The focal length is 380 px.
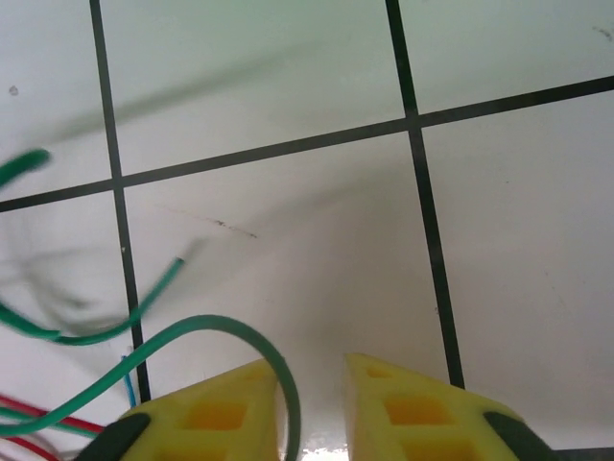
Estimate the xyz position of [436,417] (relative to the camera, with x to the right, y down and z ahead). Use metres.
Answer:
(0.025, 0.035, 0.071)

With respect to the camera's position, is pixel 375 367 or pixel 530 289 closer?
pixel 375 367

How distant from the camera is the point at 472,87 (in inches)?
4.34

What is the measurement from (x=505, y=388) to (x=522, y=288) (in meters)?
0.03

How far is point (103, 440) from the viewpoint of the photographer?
0.06m

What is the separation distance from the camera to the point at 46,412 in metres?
0.13

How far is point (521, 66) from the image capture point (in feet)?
0.35

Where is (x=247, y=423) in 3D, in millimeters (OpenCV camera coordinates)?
(-10, 31, 62)

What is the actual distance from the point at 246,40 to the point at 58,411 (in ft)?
0.46

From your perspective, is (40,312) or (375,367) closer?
(375,367)

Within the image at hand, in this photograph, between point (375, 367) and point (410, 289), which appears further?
point (410, 289)

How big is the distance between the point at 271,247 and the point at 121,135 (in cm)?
6.6

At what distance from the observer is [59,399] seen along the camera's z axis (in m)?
0.13

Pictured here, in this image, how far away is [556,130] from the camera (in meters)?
0.11

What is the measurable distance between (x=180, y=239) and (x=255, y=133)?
4.2 centimetres

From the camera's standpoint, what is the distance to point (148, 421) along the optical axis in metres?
0.06

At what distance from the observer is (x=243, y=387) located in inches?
2.91
